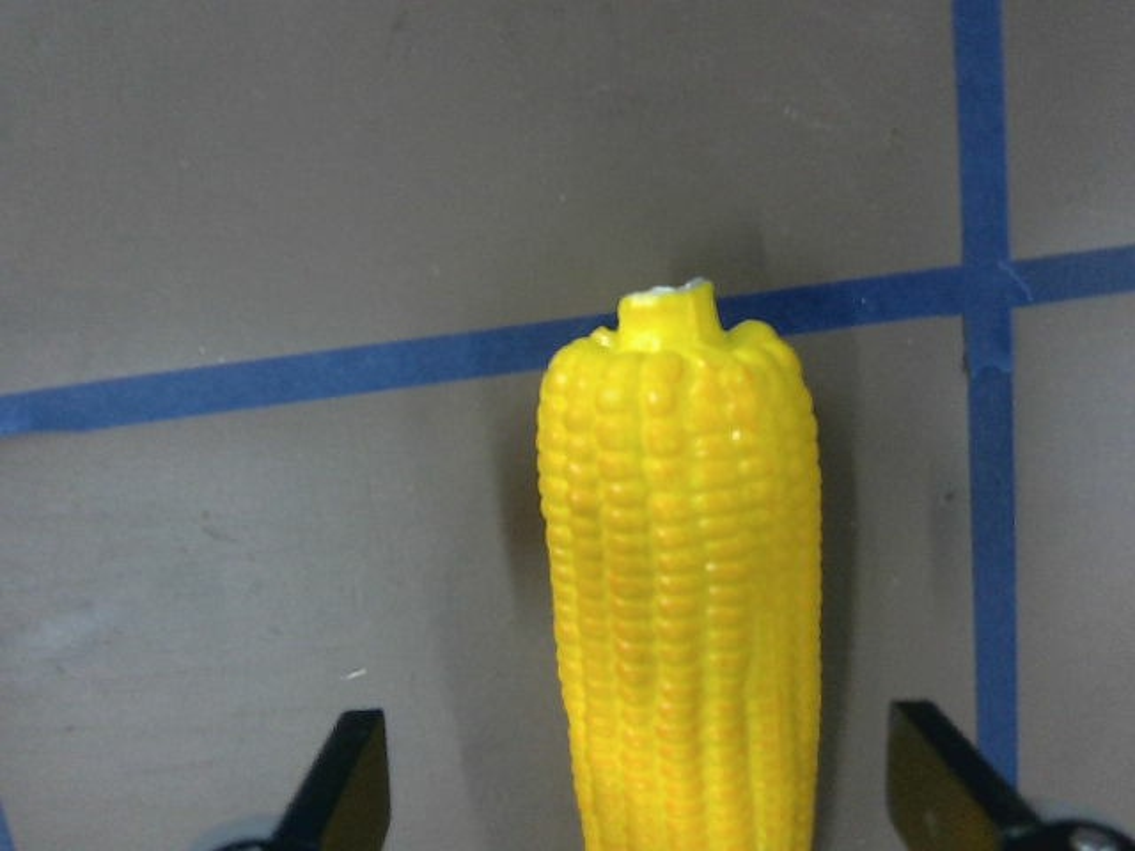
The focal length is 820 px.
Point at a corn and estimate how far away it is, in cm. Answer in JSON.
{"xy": [683, 534], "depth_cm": 13.5}
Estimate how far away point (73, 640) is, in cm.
18.1
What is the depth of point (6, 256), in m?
0.164
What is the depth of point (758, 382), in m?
0.136
